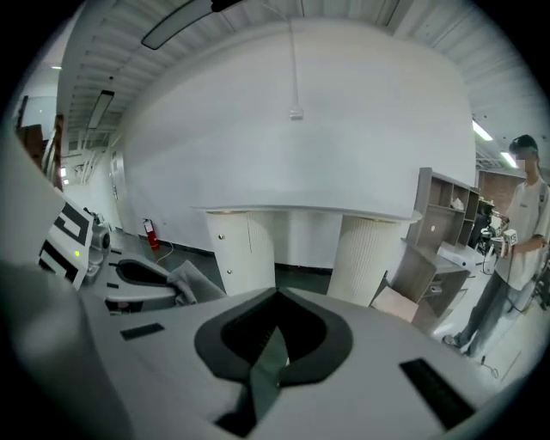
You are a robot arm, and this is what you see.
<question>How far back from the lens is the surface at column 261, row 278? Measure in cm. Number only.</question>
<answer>77.5</answer>
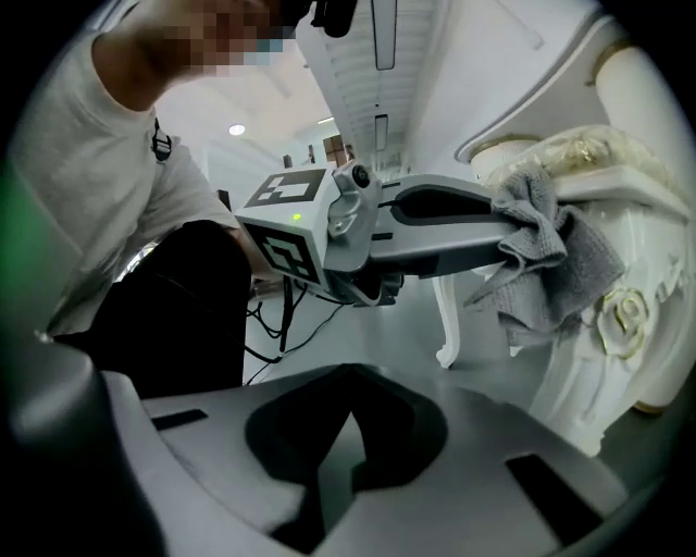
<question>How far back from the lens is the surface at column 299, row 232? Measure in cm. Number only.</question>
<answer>10.3</answer>
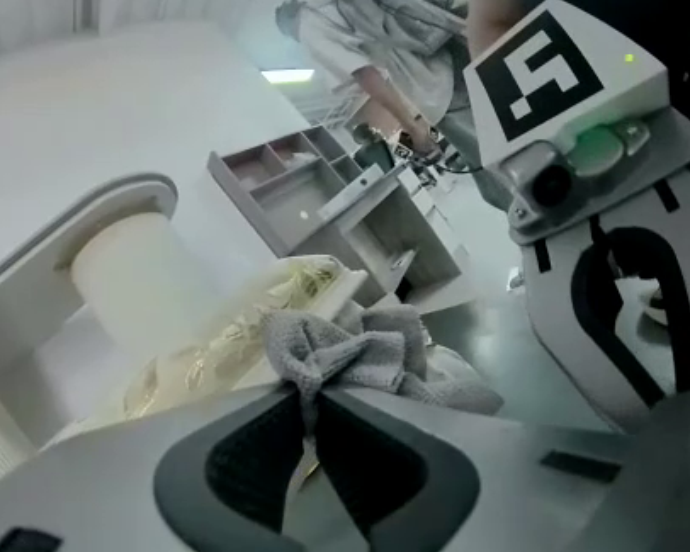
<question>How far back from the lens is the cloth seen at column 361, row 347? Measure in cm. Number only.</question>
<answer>11.2</answer>
